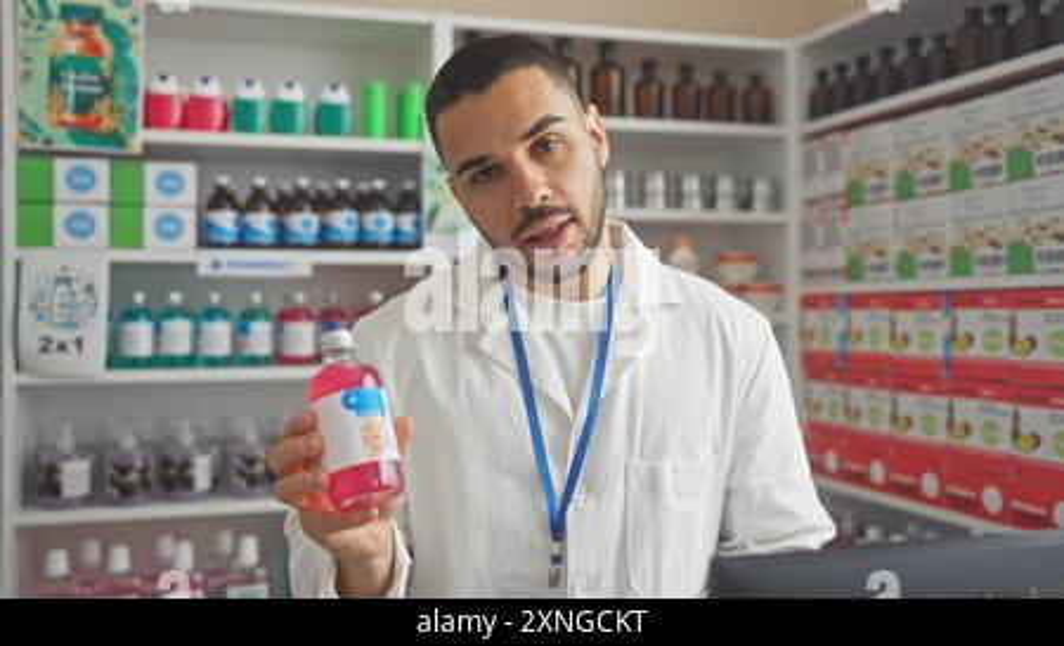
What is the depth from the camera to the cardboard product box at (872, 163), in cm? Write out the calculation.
Edge pixels: (868, 126), (870, 203)
Physical size parallel to the image plane ≈ 20.1 cm
Size in pixels = √((870 − 868)² + (203 − 126)²) = 77 px
Focal length ≈ 900 px
Distance = focal length × physical size / size in pixels = 900 × 20.1 / 77 = 234.9 cm
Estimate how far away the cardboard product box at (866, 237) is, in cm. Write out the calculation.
Edge pixels: (868, 205), (870, 282)
Physical size parallel to the image plane ≈ 19.9 cm
Size in pixels = √((870 − 868)² + (282 − 205)²) = 77 px
Distance = focal length × physical size / size in pixels = 900 × 19.9 / 77 = 232.6 cm
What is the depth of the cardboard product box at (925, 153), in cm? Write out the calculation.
Edge pixels: (921, 112), (924, 195)
Physical size parallel to the image plane ≈ 19.8 cm
Size in pixels = √((924 − 921)² + (195 − 112)²) = 83 px
Distance = focal length × physical size / size in pixels = 900 × 19.8 / 83 = 214.7 cm
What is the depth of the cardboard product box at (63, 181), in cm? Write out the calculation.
Edge pixels: (16, 178), (110, 178)
Physical size parallel to the image plane ≈ 21.8 cm
Size in pixels = 110 − 16 = 94 px
Distance = focal length × physical size / size in pixels = 900 × 21.8 / 94 = 208.7 cm
